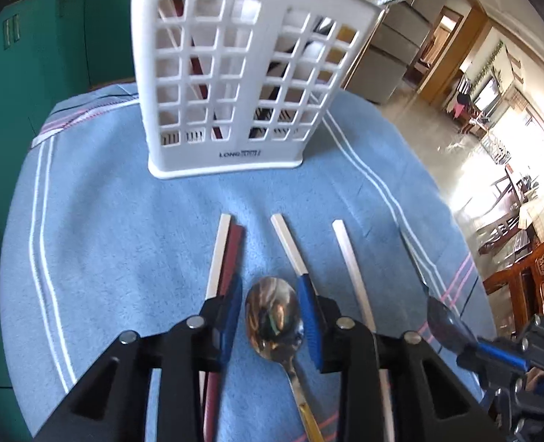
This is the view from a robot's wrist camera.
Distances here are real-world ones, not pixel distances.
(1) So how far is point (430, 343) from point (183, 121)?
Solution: About 27.0 cm apart.
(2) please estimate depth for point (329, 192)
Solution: 20.4 cm.
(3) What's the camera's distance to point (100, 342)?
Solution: Roughly 9.3 cm.
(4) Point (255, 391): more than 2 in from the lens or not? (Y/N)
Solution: Y.
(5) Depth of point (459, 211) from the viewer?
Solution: Roughly 136.3 cm from the viewpoint.
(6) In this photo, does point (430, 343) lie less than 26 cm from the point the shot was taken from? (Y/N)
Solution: Y.
